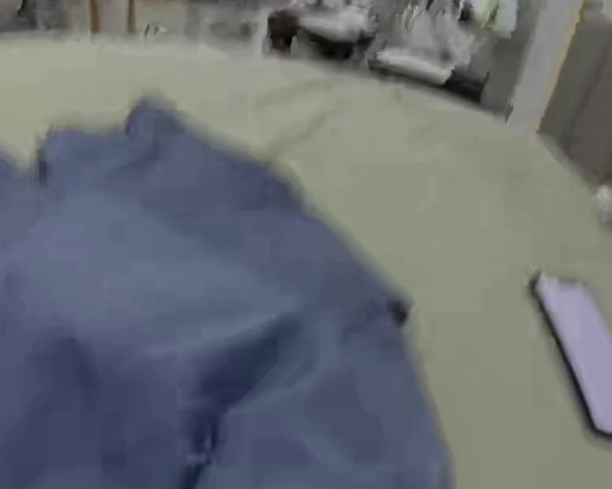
(1) Less than 1000 millimetres between the lens and the point at column 113, row 54?
Solution: yes
(2) What is the direct line distance between the point at column 234, row 206 and the point at column 244, row 226? Reply in plain English.
Solution: Around 24 millimetres.
(3) Where along the depth axis is the point at column 386, row 113, counting from the camera? Reply in plain English.
Solution: Estimated at 609 millimetres.
